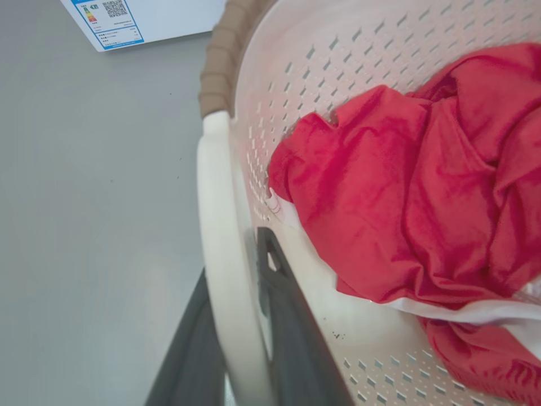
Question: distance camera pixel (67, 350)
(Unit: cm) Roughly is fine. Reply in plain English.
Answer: The camera is separated from pixel (67, 350) by 23 cm.

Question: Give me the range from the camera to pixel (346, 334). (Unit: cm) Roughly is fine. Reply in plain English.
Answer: From the lens, pixel (346, 334) is about 22 cm away.

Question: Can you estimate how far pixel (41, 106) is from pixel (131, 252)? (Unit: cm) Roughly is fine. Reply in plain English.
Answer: The distance separating pixel (131, 252) and pixel (41, 106) is roughly 16 cm.

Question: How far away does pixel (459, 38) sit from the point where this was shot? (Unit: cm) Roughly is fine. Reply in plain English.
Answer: From where the picture was taken, pixel (459, 38) is about 17 cm away.

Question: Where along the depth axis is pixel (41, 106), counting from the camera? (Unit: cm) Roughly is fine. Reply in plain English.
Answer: The scene depth at pixel (41, 106) is 23 cm.

